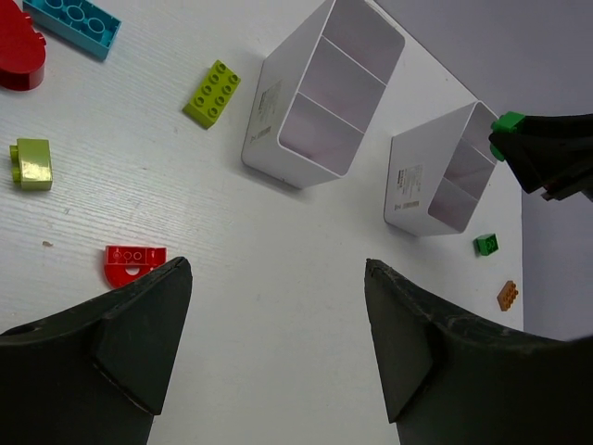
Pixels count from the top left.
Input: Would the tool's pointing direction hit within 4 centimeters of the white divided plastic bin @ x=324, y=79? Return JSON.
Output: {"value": false}
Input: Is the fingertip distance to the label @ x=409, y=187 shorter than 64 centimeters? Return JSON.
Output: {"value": true}
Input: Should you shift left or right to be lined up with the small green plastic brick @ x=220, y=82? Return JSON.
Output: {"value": "left"}
